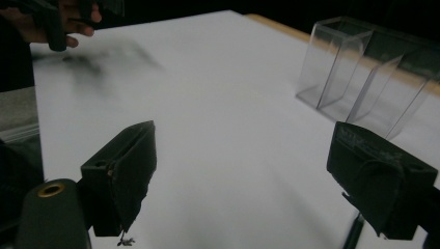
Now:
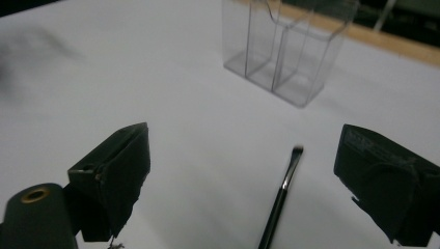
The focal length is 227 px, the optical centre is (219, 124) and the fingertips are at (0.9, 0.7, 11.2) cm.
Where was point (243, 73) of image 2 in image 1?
[315, 105]
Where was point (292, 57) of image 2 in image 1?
[368, 101]
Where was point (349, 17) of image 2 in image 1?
[437, 72]
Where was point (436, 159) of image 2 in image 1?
out of view
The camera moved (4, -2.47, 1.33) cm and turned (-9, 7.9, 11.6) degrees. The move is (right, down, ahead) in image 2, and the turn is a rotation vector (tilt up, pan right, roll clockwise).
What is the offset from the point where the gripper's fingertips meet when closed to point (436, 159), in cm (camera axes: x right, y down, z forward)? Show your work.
Same point in image 1: out of view, so can't triangulate
Depth: about 21.4 cm
Right of the camera: about 20.7 cm
Down from the camera: about 3.3 cm
From the fingertips = (right, down, depth) - fingertips = (20.7, 3.3, 21.4) - (0.9, 0.7, 11.2) = (19.8, 2.6, 10.2) cm
Is that point where the fingertips would close? no
